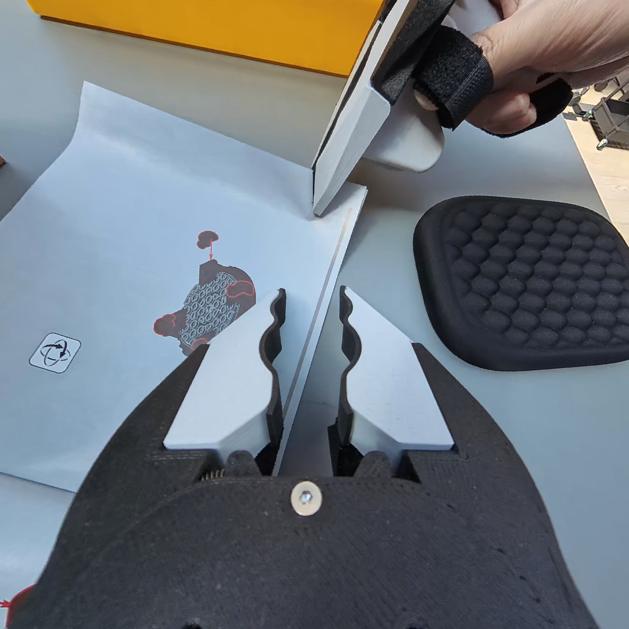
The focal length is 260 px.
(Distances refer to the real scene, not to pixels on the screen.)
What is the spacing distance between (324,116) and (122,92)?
0.140 metres

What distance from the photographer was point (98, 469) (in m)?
0.059

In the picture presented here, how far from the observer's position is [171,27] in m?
0.188

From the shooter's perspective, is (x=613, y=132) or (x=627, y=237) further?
(x=613, y=132)

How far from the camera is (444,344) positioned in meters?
0.168

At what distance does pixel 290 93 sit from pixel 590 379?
30.5 centimetres

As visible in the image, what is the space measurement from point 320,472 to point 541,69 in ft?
0.743

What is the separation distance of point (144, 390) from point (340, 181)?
148 mm

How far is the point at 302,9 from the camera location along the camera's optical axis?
0.182m

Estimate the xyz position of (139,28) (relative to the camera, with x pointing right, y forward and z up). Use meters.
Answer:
(-0.124, 0.187, 0.203)

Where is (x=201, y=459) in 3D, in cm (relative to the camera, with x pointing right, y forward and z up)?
(-2.6, 6.0, -3.3)

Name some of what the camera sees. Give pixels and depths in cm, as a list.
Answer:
- yellow box [204,23]: 18.7 cm
- instruction booklet [136,238]: 14.9 cm

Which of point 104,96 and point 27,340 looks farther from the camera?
point 104,96

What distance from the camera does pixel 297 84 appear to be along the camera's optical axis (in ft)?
0.697

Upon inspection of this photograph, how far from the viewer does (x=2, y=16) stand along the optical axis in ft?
0.572

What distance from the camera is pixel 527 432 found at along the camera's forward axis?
162 millimetres

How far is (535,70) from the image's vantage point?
0.133 metres

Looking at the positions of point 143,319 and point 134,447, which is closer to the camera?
point 134,447
